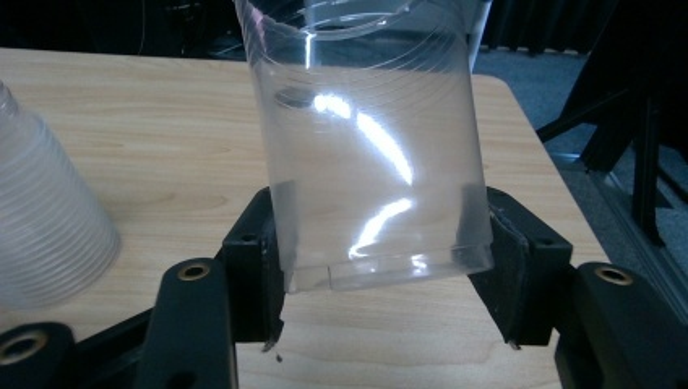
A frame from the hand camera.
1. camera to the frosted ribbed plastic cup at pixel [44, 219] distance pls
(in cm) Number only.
17.8
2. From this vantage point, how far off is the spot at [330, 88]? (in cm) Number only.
7.5
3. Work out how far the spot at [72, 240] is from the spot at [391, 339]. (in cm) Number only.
18.6
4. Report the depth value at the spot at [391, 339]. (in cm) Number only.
19.6
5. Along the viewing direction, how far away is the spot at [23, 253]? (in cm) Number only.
17.8
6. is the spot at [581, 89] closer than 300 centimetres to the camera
yep
